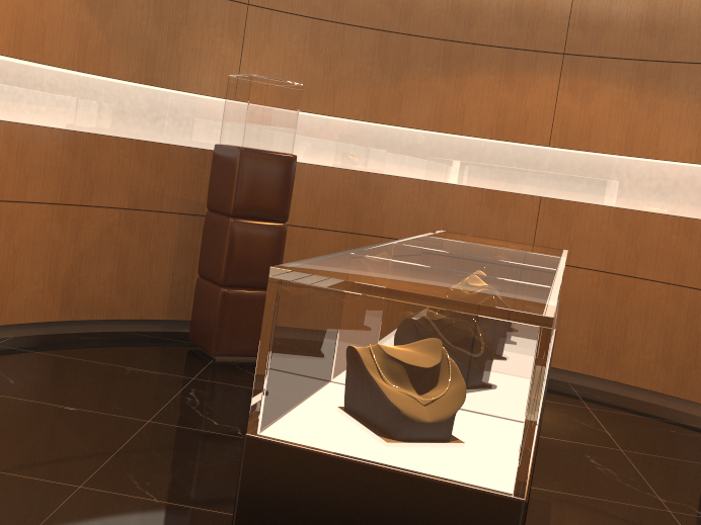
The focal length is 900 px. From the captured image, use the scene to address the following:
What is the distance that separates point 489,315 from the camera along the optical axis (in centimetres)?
183

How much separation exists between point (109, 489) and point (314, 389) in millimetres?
2131

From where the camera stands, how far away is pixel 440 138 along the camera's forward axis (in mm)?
7366

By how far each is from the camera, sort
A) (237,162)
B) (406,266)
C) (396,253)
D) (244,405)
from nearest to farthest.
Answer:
(406,266)
(396,253)
(244,405)
(237,162)

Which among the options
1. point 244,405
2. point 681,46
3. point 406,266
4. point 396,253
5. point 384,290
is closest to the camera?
point 384,290

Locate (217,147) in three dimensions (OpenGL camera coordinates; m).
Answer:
(-0.96, 0.83, -6.38)

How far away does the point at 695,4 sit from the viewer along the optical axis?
6.78 meters

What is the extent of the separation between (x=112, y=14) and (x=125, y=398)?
2.75 metres

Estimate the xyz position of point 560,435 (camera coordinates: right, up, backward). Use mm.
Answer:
(1302, -1073, -5693)

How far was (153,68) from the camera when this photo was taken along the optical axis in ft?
21.2

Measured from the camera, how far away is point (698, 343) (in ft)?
22.3

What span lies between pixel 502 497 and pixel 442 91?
19.0ft

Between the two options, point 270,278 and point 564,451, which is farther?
point 564,451

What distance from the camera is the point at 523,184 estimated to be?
733 cm

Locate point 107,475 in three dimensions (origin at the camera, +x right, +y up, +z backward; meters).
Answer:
(-1.05, -0.92, -3.87)

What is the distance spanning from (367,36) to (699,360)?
355 cm

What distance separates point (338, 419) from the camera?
1923 mm

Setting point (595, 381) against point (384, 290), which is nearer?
point (384, 290)

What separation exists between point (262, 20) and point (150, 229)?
6.04 ft

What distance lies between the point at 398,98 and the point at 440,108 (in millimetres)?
350

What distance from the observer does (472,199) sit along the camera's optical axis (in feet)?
24.3

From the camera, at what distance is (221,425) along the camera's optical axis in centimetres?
482

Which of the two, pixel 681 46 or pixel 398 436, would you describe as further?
pixel 681 46
